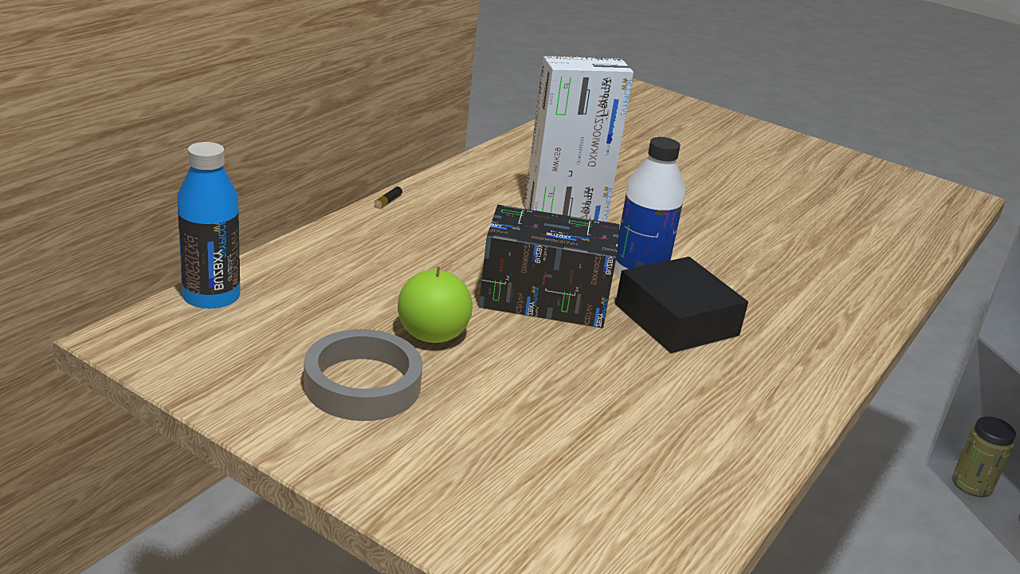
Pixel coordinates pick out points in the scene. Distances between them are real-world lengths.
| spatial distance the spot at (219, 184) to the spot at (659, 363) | 0.426 m |
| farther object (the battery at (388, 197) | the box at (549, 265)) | the battery |
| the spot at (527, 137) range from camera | 1.412 m |
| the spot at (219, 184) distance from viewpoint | 0.933 m |
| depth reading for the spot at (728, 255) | 1.187 m |
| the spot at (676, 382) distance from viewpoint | 0.964 m |
